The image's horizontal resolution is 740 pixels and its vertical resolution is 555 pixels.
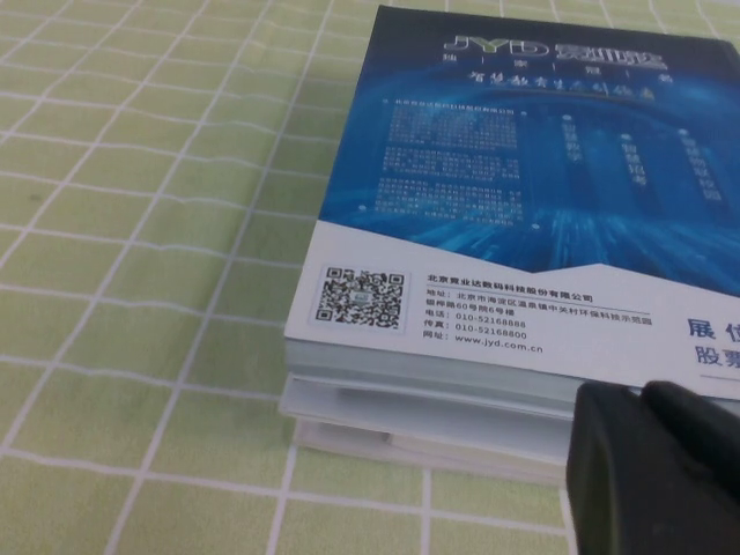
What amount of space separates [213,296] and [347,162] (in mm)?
83

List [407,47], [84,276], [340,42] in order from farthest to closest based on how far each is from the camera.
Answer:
1. [340,42]
2. [407,47]
3. [84,276]

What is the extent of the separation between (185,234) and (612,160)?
20.0cm

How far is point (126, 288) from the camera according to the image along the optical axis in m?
0.31

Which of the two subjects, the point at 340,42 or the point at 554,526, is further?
the point at 340,42

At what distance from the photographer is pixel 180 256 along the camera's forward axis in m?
0.33

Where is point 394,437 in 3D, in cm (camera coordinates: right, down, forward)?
(1.1, 5.4, 24.9)

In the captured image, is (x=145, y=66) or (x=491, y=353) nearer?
(x=491, y=353)

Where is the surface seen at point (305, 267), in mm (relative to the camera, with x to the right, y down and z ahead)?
(-20, -7, 244)

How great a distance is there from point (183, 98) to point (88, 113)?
0.188 feet

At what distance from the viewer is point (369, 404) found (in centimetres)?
24.4

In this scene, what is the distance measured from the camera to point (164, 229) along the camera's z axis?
342 mm

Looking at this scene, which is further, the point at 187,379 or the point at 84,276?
the point at 84,276

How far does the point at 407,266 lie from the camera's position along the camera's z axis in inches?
9.74

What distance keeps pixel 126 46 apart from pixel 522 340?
0.39 metres

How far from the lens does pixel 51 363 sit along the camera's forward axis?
0.27 m

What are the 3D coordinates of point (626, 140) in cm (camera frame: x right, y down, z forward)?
(12.1, -6.8, 32.5)

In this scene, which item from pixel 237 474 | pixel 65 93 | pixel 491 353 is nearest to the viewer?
pixel 491 353

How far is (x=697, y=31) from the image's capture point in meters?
0.62

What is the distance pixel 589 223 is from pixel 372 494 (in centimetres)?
13.2

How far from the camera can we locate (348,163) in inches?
11.68

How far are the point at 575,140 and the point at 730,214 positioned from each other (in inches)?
2.88

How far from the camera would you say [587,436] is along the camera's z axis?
0.354 ft
